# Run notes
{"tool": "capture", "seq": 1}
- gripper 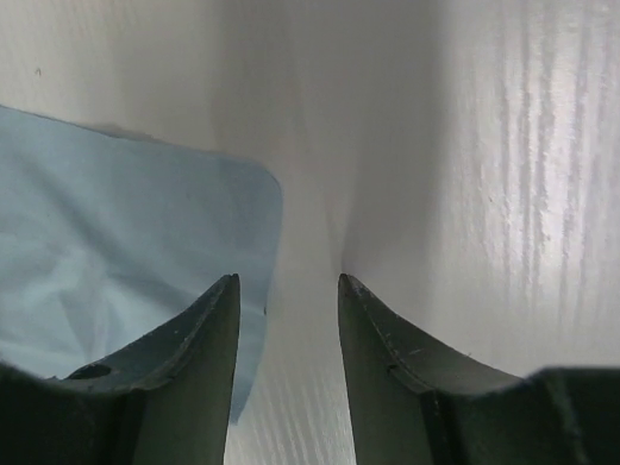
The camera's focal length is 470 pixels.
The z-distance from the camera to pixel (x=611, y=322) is 15 cm.
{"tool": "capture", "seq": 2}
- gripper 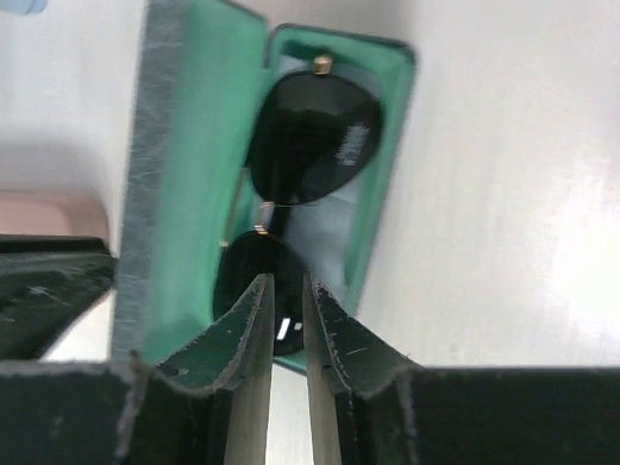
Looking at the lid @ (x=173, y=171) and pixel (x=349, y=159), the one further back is pixel (x=349, y=159).
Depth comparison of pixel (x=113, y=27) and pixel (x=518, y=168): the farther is pixel (x=113, y=27).
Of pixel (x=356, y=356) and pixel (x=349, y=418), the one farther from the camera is pixel (x=356, y=356).
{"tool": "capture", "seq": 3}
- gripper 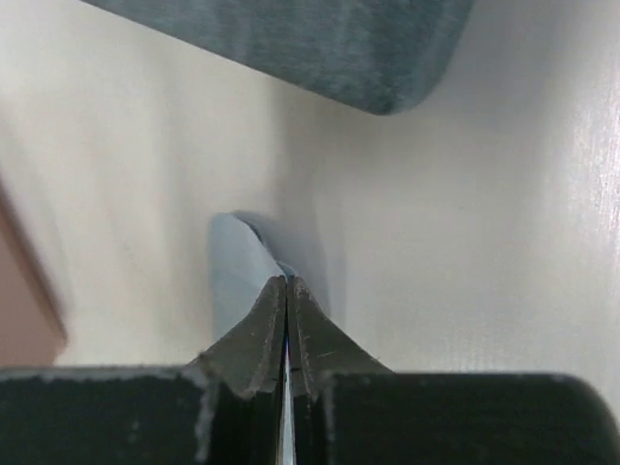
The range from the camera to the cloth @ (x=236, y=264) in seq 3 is 20 cm.
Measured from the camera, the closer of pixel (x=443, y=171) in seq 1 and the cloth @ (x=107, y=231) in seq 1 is pixel (x=443, y=171) in seq 1.
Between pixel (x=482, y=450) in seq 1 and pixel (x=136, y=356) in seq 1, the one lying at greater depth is pixel (x=136, y=356) in seq 1.
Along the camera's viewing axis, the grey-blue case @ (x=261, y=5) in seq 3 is 12 cm out.
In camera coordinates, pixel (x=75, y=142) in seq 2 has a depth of 27 cm.
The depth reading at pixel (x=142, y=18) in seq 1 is 14 cm.
